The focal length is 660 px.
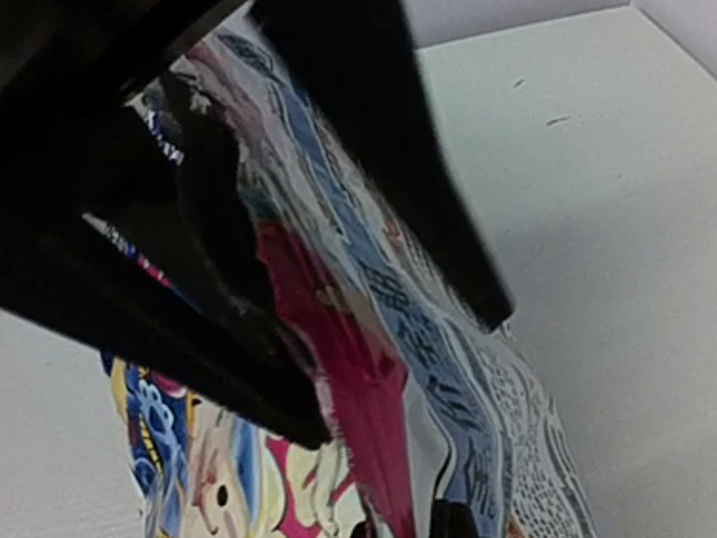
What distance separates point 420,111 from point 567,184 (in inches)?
17.68

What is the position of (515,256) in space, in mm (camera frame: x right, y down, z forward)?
(114, -8, 466)

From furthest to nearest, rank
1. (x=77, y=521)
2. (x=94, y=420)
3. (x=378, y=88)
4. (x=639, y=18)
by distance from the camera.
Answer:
(x=639, y=18)
(x=94, y=420)
(x=77, y=521)
(x=378, y=88)

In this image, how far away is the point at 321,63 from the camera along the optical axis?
8.0cm

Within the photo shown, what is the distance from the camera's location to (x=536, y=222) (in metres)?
0.483

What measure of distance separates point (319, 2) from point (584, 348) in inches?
14.97

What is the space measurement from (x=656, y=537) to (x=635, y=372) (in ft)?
0.362

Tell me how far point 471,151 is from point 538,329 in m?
0.180

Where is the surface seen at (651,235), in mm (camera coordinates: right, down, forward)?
(221, -23, 462)

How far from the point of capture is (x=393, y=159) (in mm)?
89

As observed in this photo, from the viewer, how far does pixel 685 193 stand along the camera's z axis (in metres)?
0.484

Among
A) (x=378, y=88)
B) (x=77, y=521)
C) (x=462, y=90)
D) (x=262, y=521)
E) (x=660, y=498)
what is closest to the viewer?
(x=378, y=88)

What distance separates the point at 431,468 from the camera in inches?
4.30

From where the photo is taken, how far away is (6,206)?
8.2cm

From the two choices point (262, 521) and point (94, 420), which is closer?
point (262, 521)

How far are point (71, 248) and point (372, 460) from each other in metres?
0.054

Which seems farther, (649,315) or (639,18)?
(639,18)

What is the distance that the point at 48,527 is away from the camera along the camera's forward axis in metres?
0.371

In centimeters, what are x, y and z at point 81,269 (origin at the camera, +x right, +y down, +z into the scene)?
(-4.0, 0.1, 9.0)

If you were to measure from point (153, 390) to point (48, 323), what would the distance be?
0.495 ft

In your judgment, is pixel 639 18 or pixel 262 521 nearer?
pixel 262 521

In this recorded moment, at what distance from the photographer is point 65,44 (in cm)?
7.6

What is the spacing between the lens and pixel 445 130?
1.826 ft
